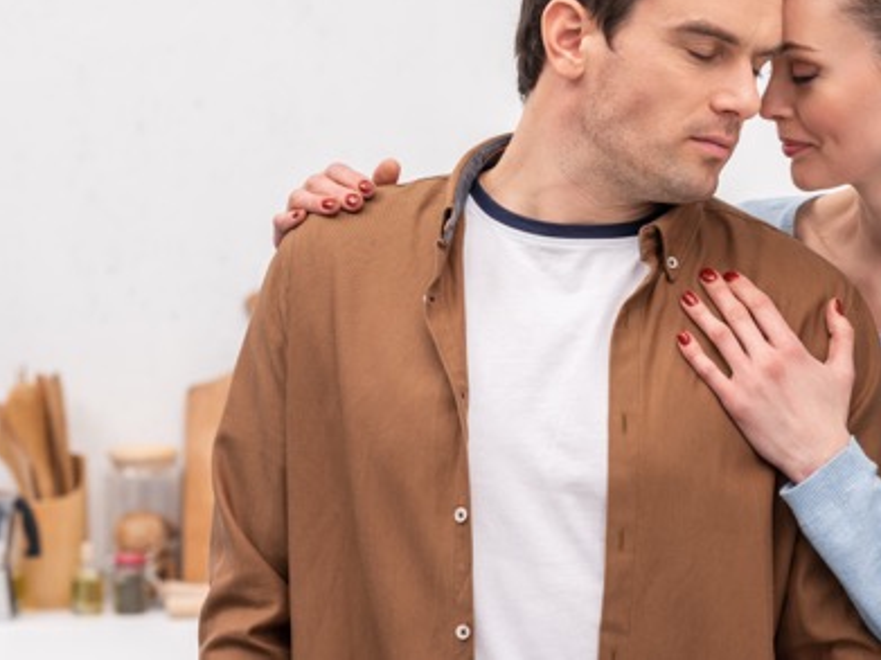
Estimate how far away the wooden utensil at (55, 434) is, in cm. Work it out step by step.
Opposite edges: (48, 373), (68, 493)
Real size across the line of sight ≈ 17.8 cm
Size in pixels = √((68 − 48)² + (493 − 373)²) = 122 px
Focal length ≈ 1890 px
Depth = focal length × real size ÷ size in pixels = 1890 × 17.8 ÷ 122 = 275.8 cm
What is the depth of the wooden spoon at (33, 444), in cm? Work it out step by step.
Opposite edges: (22, 374), (41, 499)
Real size across the line of sight ≈ 18.4 cm
Size in pixels = √((41 − 22)² + (499 − 374)²) = 126 px
Depth = focal length × real size ÷ size in pixels = 1890 × 18.4 ÷ 126 = 276.0 cm
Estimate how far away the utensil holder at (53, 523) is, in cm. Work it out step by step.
Opposite edges: (74, 458), (50, 611)
Real size across the line of sight ≈ 22.6 cm
Size in pixels = √((74 − 50)² + (611 − 458)²) = 155 px
Depth = focal length × real size ÷ size in pixels = 1890 × 22.6 ÷ 155 = 275.6 cm
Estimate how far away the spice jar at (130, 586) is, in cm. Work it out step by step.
Opposite edges: (130, 551), (133, 614)
Real size across the line of sight ≈ 9.1 cm
Size in pixels = √((133 − 130)² + (614 − 551)²) = 63 px
Depth = focal length × real size ÷ size in pixels = 1890 × 9.1 ÷ 63 = 273.0 cm
